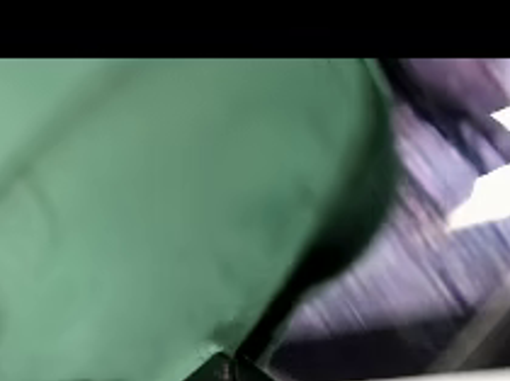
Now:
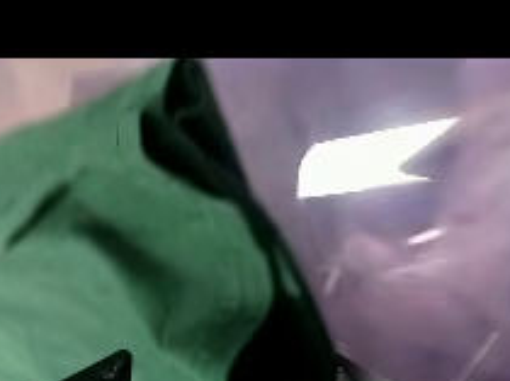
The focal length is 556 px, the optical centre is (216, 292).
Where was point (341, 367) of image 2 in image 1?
on the gripper
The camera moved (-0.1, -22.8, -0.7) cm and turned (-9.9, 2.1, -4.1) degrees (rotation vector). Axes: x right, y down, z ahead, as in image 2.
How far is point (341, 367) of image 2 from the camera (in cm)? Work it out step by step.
Match in image 1: it moves with the camera, so can't triangulate
Estimated depth ≈ 18.2 cm
